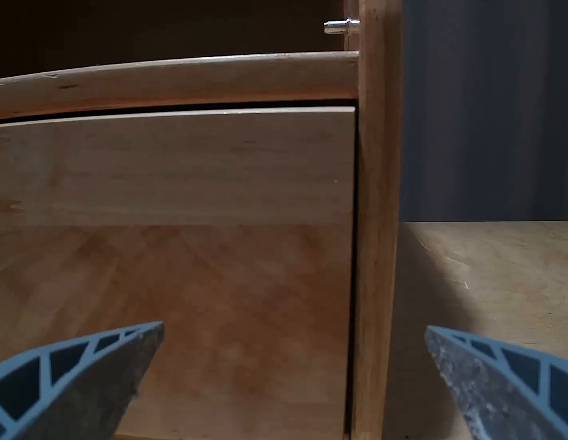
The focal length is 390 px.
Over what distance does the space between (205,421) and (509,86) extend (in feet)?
3.398

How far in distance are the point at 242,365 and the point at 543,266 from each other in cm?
33.3

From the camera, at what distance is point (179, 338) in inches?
5.85

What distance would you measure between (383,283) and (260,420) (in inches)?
3.21

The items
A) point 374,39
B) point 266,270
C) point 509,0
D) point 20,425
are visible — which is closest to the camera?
point 20,425

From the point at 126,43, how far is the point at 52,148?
0.397 metres

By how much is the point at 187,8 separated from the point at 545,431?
0.502 metres

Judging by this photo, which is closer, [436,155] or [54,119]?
[54,119]

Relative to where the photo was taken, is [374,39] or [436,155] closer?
[374,39]

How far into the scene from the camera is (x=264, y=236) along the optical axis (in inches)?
5.20

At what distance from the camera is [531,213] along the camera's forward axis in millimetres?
1003

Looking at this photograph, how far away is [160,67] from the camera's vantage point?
0.121 metres

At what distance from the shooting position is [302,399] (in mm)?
155

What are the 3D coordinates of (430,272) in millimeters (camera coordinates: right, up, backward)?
(134, -48, -348)

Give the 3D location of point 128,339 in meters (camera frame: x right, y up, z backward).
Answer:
(-0.037, -0.028, -0.090)

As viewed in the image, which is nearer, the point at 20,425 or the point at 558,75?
the point at 20,425

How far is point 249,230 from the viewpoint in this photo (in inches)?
5.18

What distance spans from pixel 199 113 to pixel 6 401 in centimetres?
9.1

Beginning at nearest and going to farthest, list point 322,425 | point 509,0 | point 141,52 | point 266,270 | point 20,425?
point 20,425 → point 266,270 → point 322,425 → point 141,52 → point 509,0

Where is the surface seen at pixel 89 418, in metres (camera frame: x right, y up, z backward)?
(-0.040, -0.041, -0.076)

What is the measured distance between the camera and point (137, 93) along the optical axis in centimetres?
12.4

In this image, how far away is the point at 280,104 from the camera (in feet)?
0.406

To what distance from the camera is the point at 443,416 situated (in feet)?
0.619
